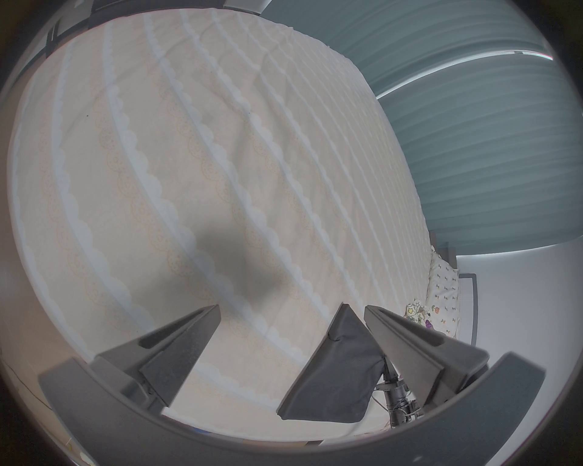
Between point (398, 203) and point (239, 234), the one that comes first in depth is point (239, 234).
In camera coordinates, point (229, 304) has a depth of 14 cm.
Point (172, 224) appears at a camera distance of 12 cm.
